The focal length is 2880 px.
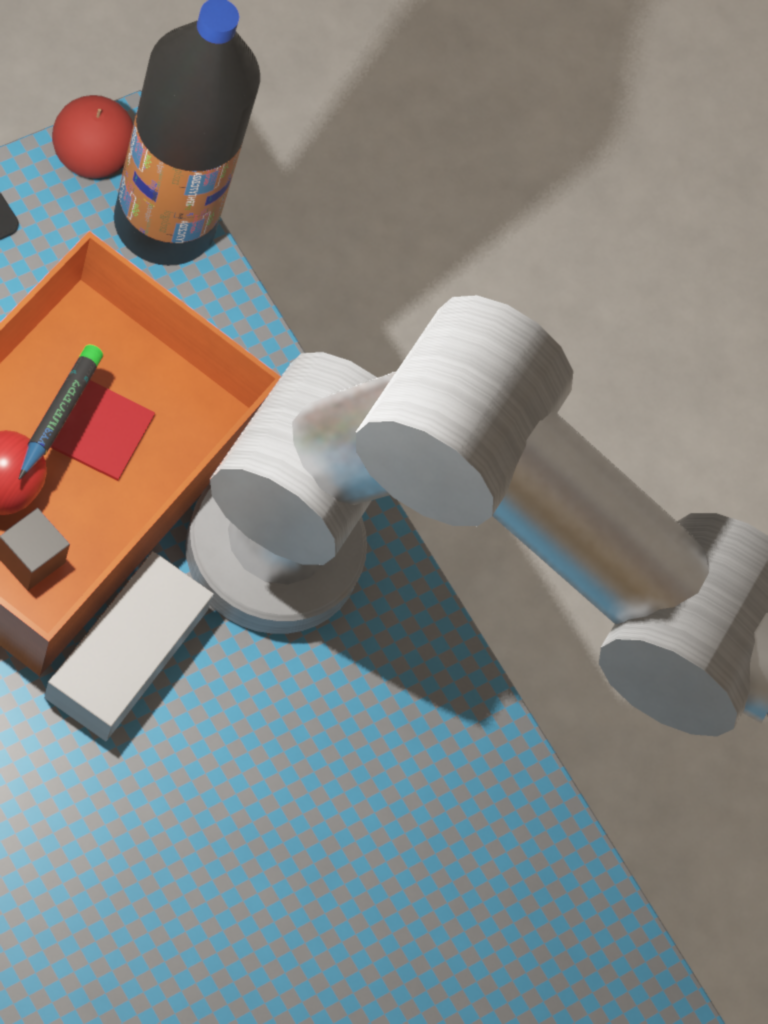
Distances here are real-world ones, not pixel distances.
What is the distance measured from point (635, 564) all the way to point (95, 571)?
0.498m

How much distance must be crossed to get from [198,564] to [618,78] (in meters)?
1.257

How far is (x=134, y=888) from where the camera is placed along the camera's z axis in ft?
7.205

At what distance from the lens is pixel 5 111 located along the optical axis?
3.152 m

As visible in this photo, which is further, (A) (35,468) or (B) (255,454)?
(A) (35,468)

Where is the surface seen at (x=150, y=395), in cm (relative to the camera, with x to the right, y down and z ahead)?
(-19.2, -9.6, 236.7)

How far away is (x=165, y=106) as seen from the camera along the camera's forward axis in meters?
2.218

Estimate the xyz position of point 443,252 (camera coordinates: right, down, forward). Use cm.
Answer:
(6.6, -28.8, 319.1)

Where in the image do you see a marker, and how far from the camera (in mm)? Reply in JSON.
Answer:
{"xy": [61, 406], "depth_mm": 2267}

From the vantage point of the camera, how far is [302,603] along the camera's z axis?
2.283 meters

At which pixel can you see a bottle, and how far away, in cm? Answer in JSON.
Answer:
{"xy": [186, 137], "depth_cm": 224.0}

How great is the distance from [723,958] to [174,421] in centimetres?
92.3

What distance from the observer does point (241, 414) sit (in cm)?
237.6

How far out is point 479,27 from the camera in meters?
3.325

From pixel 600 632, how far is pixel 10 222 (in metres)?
0.914

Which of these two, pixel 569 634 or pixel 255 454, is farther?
pixel 569 634

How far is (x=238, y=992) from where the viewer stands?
2.179 m

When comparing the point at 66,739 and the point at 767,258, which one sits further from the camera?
the point at 767,258

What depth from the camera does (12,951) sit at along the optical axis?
2157 millimetres
